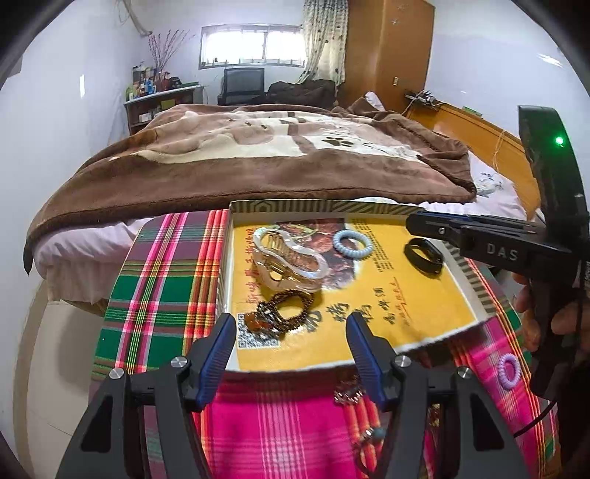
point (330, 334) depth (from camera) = 21 cm
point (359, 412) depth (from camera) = 16 cm
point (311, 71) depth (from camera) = 179 cm
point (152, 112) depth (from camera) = 153 cm
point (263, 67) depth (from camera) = 173 cm
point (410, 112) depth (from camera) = 153 cm
